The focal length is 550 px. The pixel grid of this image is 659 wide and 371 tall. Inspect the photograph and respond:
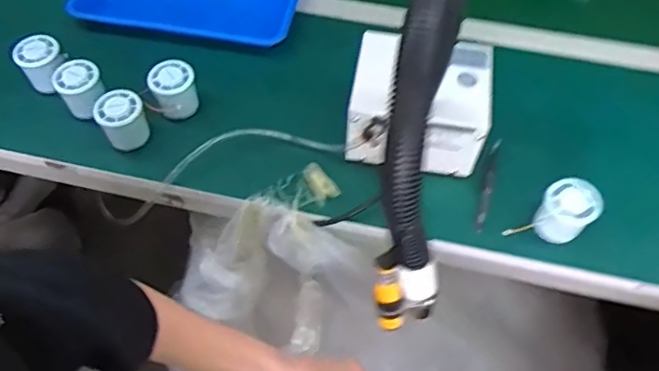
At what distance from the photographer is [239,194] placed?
28.23 inches

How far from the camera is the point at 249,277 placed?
735mm

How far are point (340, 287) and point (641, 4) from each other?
71.7 centimetres

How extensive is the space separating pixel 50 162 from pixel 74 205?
759 millimetres

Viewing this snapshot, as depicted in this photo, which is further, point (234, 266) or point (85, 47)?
point (85, 47)

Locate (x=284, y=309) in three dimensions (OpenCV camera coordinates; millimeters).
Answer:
(-67, 185, 820)

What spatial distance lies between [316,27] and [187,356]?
22.03 inches

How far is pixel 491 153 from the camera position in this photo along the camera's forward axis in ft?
2.261

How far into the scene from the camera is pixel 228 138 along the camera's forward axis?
69.3 centimetres

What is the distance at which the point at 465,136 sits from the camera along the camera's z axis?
2.071 ft

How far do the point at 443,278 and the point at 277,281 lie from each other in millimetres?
248

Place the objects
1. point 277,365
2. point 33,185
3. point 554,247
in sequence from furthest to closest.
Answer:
point 33,185 > point 554,247 > point 277,365

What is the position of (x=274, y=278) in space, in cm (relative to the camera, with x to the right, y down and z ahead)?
(-7.7, 13.0, 76.8)

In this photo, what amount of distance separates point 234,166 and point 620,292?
48.7cm

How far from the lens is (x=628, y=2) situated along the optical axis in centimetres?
94.8

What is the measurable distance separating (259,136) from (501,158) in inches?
12.04

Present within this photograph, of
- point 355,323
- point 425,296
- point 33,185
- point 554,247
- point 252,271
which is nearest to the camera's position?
point 425,296

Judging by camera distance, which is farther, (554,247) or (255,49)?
(255,49)

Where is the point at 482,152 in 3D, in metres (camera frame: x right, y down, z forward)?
(0.191, -0.041, 0.686)

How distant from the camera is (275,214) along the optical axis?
677mm

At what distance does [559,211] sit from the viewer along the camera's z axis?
2.026ft

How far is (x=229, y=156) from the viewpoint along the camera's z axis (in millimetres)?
701
